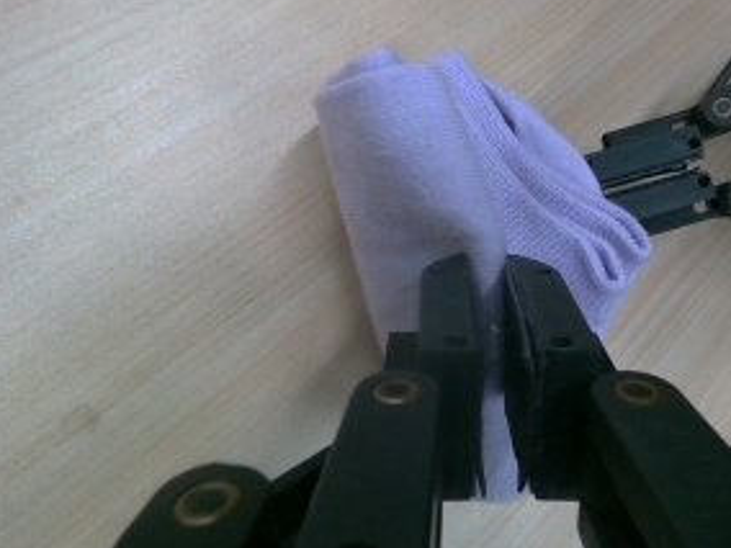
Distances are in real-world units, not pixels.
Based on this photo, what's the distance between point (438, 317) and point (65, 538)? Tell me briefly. Just about 0.089 m.
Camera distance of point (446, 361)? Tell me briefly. Depth: 0.071 m.
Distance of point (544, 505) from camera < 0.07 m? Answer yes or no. No
